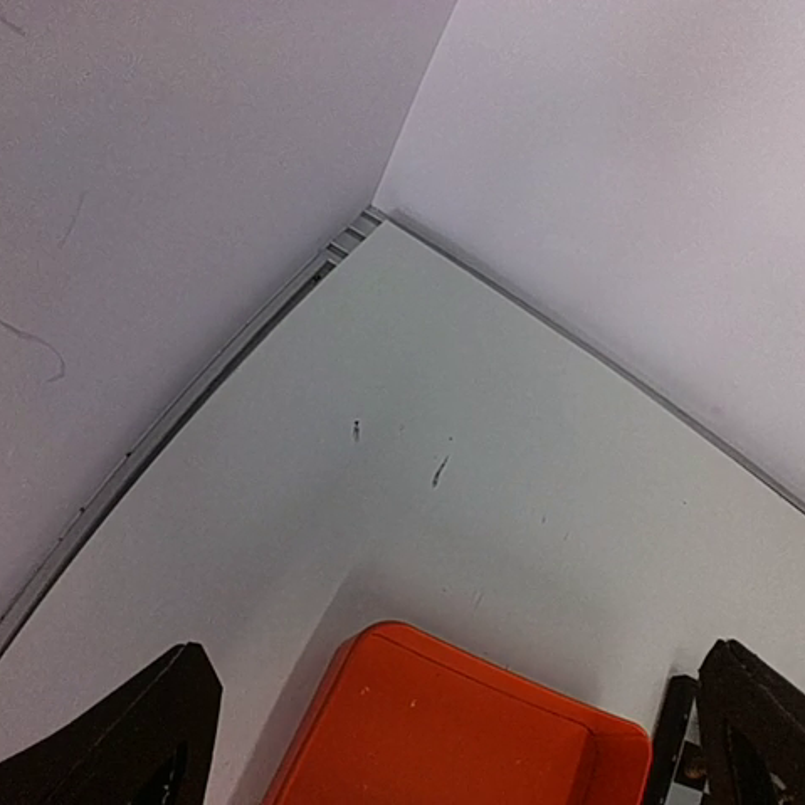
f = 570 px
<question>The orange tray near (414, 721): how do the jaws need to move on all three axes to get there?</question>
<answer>2.4 cm left; 20.6 cm down; 12.1 cm forward.</answer>
